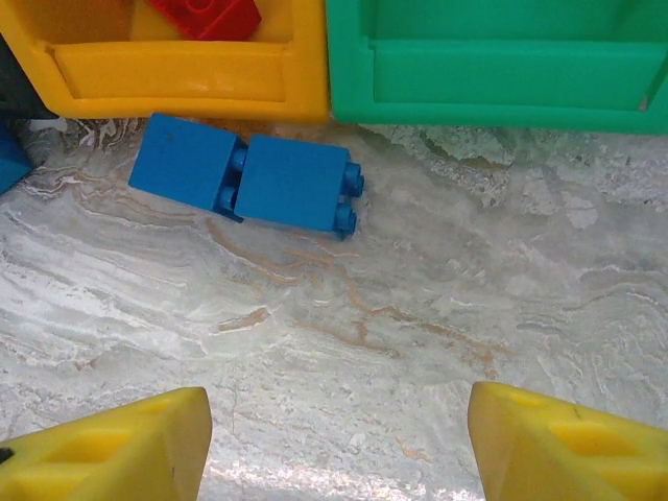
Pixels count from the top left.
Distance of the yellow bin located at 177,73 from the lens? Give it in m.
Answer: 0.15
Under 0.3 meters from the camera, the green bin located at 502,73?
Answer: Yes
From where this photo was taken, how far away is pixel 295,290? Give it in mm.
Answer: 179
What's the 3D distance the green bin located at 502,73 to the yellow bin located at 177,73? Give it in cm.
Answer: 12
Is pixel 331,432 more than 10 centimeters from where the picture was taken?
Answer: Yes
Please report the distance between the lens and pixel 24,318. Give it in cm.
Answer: 20
